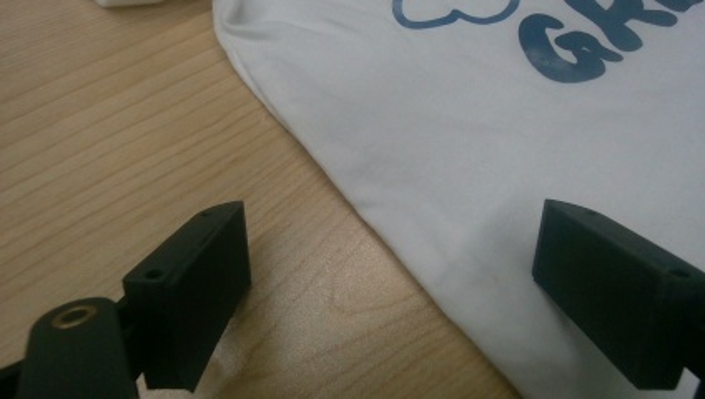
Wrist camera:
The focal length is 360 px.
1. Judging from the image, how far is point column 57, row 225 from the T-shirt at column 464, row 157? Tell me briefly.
~0.130 m
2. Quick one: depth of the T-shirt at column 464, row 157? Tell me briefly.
Around 0.120 m.
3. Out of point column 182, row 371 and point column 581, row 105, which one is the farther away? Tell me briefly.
Point column 581, row 105.
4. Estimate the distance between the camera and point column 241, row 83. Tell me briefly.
Estimated at 0.135 m.
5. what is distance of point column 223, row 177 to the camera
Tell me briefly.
About 0.117 m.
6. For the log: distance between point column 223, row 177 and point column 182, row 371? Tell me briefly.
Estimated: 0.067 m.
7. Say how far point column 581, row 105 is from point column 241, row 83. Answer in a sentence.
The distance is about 0.125 m.
